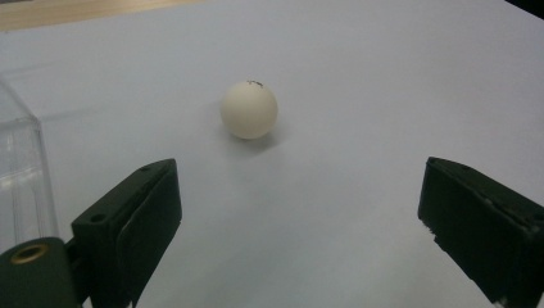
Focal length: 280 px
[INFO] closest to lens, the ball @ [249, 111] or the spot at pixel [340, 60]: The ball @ [249, 111].
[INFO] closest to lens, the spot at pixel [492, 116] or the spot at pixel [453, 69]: The spot at pixel [492, 116].
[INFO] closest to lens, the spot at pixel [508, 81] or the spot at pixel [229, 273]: The spot at pixel [229, 273].
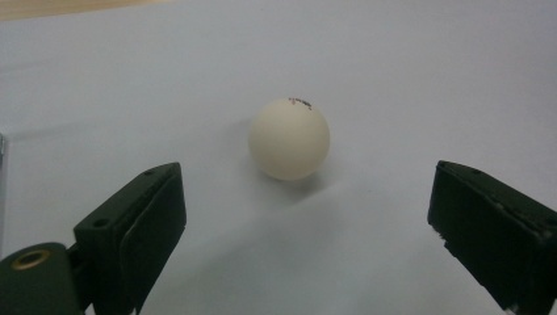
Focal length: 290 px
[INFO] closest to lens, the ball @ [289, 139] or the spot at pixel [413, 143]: The ball @ [289, 139].
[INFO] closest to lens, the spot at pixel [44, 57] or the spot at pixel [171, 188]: The spot at pixel [171, 188].
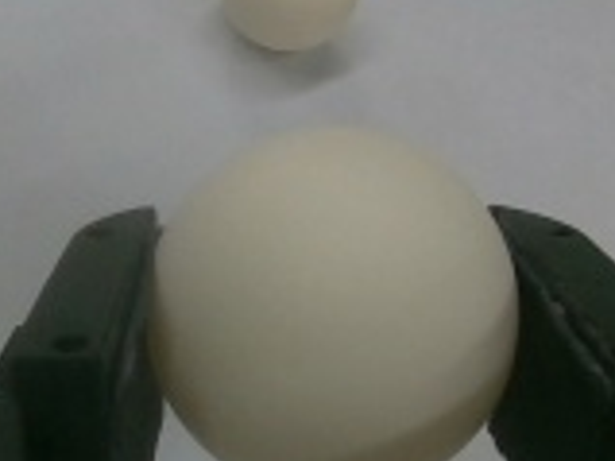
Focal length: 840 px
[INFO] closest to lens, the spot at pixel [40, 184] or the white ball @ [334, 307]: The white ball @ [334, 307].
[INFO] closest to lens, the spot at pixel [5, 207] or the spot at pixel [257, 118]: The spot at pixel [5, 207].
